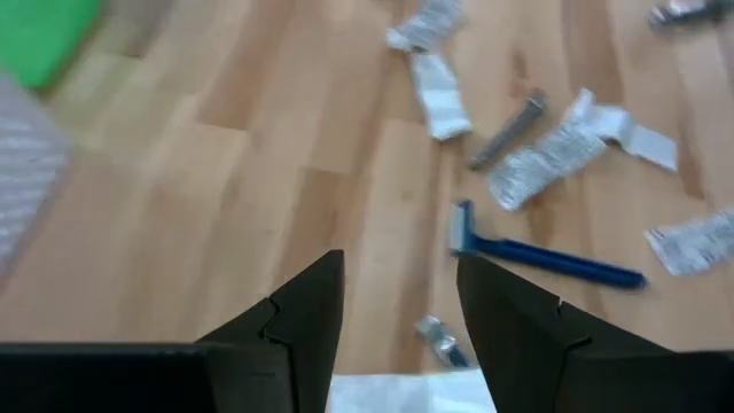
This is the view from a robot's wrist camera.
How far in the gripper's pointing direction does the silver sachet at <560, 149> lie beyond the fingertips, in millimetres? Tell me briefly.
Something like 154 mm.
how much further does the gripper need to advance to be level with the blue razor at <539, 255>
Give it in millimetres. Tell me briefly.
It's 96 mm.
distance gripper fingertips→the white sachet at <439, 94>, in millimetres? Tell me briefly.
About 194 mm straight-line.
For a straight-on approach to the silver sachet at <560, 149>, what lateral and vertical repositioning does the gripper need first, in millimetres? Tell me briefly.
Approximately 119 mm to the right and 8 mm up.
How far left or right should I steer the arm to line up with the blue razor at <539, 255>, in millimetres? Tell me briefly.
Close to 88 mm to the right.
